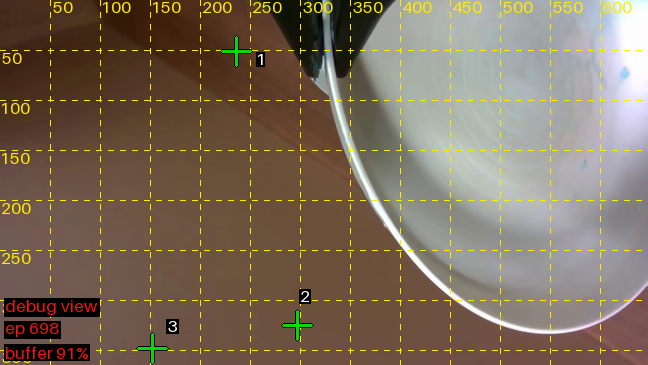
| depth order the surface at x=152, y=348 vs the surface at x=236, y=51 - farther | The surface at x=236, y=51. |
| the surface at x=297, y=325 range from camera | 386 mm. |
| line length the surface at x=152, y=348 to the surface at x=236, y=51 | 429 mm. |
